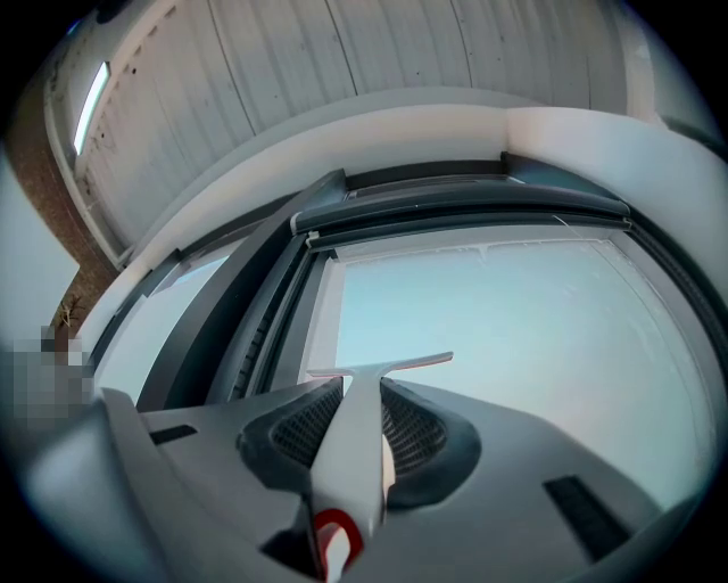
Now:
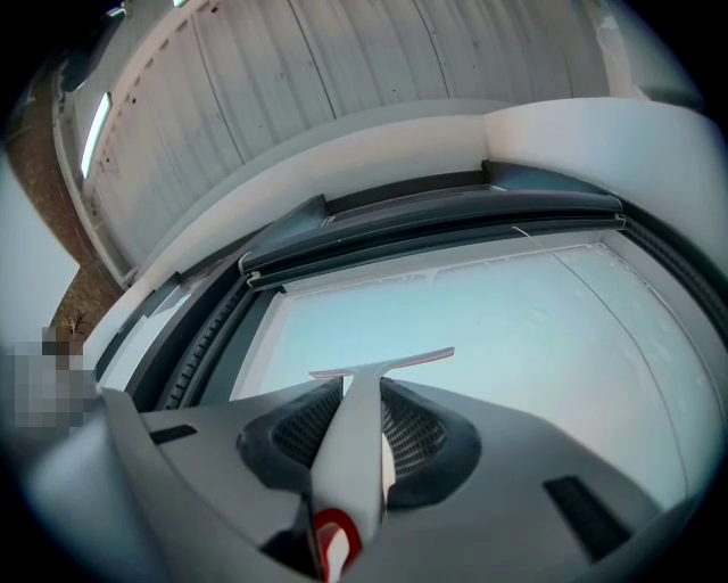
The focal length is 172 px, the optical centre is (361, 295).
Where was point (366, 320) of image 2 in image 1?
[435, 284]
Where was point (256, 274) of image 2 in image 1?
[314, 235]
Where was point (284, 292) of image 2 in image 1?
[335, 257]
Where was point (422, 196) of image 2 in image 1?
[443, 179]
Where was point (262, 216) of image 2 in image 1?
[274, 190]
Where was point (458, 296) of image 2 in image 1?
[509, 268]
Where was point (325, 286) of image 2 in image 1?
[383, 253]
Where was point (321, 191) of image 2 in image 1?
[341, 166]
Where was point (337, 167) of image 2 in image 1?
[359, 143]
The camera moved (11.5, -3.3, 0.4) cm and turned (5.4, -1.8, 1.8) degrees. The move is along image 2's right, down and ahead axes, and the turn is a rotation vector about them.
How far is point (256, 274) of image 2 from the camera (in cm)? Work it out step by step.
Same point in image 1: (314, 235)
Lens distortion: too large to triangulate
Estimated depth ≈ 27.7 cm
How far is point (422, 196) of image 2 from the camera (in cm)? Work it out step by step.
Same point in image 1: (443, 179)
Lens distortion: too large to triangulate
Estimated depth ≈ 75.7 cm
